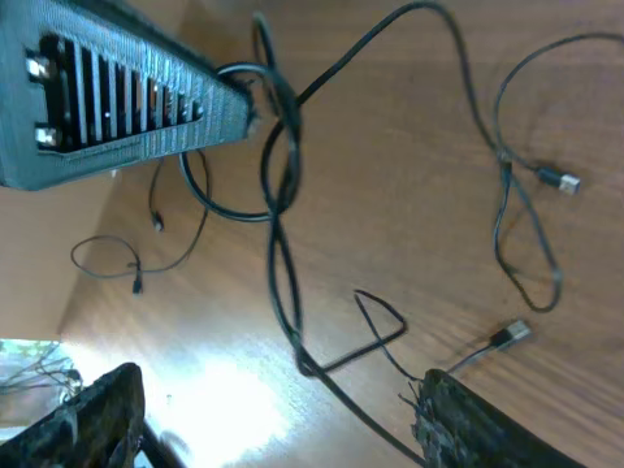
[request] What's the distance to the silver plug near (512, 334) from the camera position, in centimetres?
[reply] 34.9 centimetres, roughly.
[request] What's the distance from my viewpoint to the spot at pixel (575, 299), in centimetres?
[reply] Looks like 33.0 centimetres.
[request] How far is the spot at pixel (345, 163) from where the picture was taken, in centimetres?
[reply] 50.4 centimetres from the camera.
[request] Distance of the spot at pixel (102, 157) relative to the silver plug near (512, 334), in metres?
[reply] Just about 0.333 metres.
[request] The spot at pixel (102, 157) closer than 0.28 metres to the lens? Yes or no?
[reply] yes
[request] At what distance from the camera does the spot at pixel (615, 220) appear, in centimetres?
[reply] Estimated at 32.8 centimetres.
